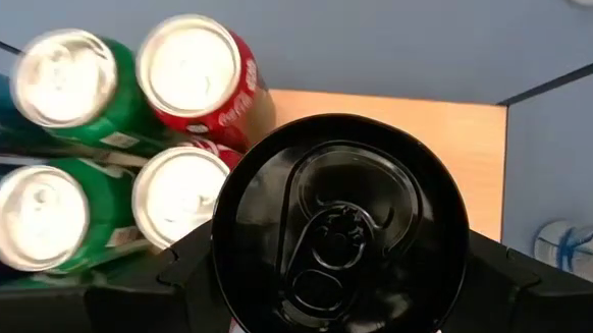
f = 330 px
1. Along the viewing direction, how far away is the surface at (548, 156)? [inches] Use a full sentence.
The camera sees the surface at (548, 156) at a depth of 12.7 in.
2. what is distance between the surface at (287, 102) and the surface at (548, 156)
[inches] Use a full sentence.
Measured point to point, the surface at (287, 102) and the surface at (548, 156) are 10.3 in apart.
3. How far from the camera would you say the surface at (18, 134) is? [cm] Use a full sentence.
The depth of the surface at (18, 134) is 19.3 cm.
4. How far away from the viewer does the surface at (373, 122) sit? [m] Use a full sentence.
Relative to the camera, the surface at (373, 122) sits at a depth of 0.080 m.
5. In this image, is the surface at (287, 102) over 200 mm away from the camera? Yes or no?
yes
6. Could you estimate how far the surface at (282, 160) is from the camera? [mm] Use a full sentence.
Seen from the camera, the surface at (282, 160) lies at a depth of 87 mm.
